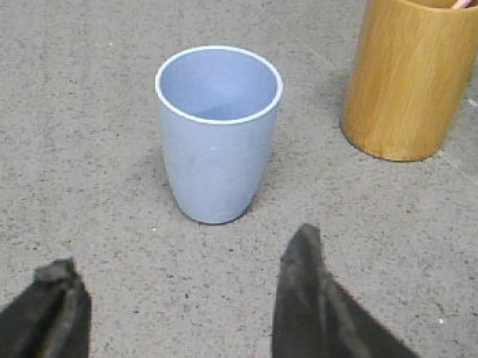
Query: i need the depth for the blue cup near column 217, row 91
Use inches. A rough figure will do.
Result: About 18 inches from the camera.
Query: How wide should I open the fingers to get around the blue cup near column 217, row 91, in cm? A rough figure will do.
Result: I'd estimate 7 centimeters.
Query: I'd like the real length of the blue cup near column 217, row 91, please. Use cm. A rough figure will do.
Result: That's around 12 centimeters.
